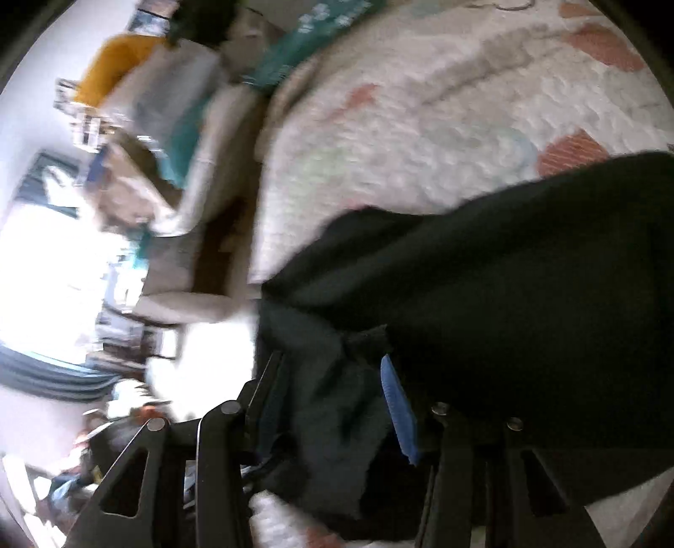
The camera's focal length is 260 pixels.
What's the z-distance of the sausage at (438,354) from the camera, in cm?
not visible
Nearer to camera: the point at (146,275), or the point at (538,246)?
the point at (538,246)
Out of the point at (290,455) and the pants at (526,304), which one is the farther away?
the point at (290,455)
